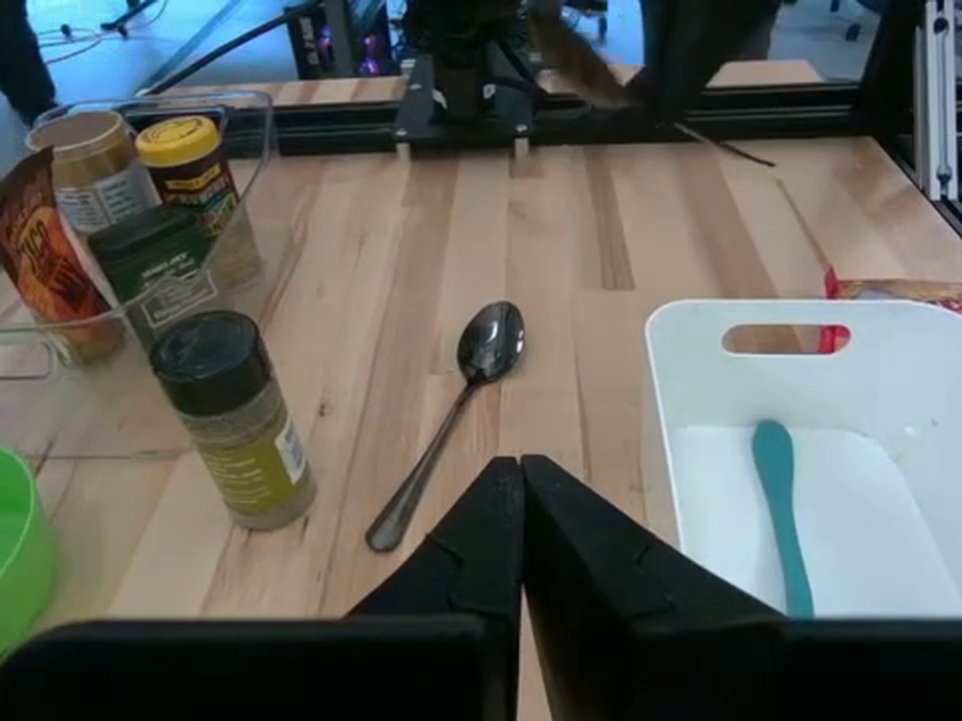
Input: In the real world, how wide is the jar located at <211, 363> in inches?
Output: about 1.6 inches
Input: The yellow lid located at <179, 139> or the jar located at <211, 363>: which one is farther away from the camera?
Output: the yellow lid
